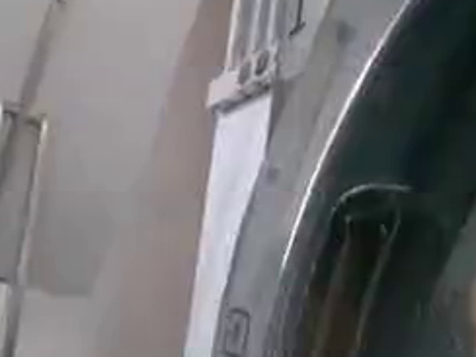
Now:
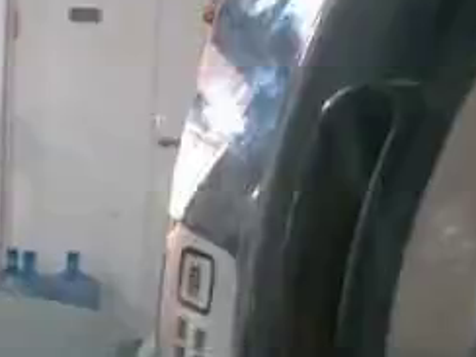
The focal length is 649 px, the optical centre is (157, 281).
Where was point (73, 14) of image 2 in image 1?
out of view
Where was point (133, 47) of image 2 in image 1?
out of view
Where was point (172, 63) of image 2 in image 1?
out of view
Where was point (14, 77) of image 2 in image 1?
out of view
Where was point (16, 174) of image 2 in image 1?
out of view
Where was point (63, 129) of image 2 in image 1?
out of view
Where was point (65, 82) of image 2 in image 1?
out of view
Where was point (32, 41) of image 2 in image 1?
out of view
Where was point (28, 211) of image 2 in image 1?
out of view
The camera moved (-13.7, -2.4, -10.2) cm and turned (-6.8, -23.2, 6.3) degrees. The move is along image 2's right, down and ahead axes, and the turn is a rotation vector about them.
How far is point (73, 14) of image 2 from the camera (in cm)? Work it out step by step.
Match in image 1: out of view, so can't triangulate
Estimated depth ≈ 278.5 cm
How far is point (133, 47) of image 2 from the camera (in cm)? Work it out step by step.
Match in image 1: out of view, so can't triangulate
Estimated depth ≈ 279.8 cm
